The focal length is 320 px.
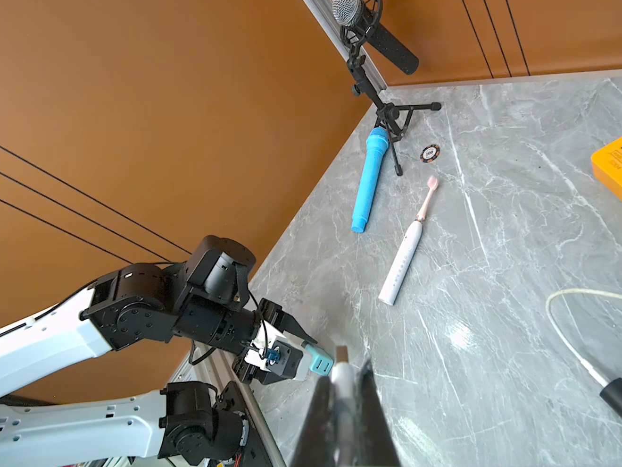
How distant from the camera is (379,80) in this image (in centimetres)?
83.7

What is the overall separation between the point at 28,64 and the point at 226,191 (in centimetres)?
37.9

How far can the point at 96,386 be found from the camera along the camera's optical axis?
2.500 feet

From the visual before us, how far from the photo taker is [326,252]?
663 millimetres

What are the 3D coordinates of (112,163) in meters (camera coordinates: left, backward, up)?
(0.380, -0.658, 0.131)

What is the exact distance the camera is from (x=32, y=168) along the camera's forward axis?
0.609 metres

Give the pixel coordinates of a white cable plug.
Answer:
[341, 366]

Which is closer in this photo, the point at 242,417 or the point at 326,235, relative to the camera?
the point at 242,417

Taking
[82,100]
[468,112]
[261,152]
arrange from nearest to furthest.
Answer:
1. [468,112]
2. [82,100]
3. [261,152]

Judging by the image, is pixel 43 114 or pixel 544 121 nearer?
pixel 544 121

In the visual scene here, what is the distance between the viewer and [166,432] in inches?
19.22

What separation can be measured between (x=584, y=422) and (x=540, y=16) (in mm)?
518

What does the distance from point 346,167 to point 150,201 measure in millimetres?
436

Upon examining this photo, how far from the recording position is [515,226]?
407 millimetres

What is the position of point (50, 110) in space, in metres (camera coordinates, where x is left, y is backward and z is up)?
(0.447, -0.594, 0.202)

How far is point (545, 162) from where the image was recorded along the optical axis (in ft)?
1.368

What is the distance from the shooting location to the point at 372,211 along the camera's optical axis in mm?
623

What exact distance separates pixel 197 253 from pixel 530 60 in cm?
62.3
